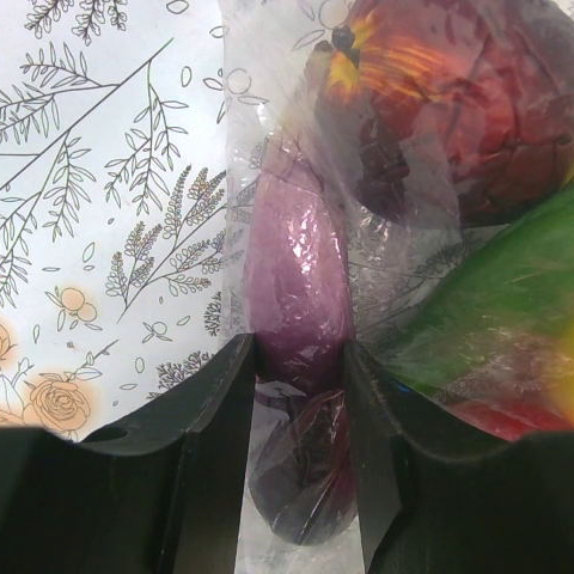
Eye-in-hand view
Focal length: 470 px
Input: Taking x to grow rightward, would the offset dx = x_centre - x_object for the green vegetable located at (527, 275) be positive or negative?
Output: Negative.
Input: After spinning the image half a turn, is the dark maroon fruit located at (468, 108) on the right-hand side?
Output: No.
Input: To make more packing room between the gripper and the green vegetable located at (527, 275), which direction should the green vegetable located at (527, 275) be pushed, as seen from the camera, right or left?
Output: Right.
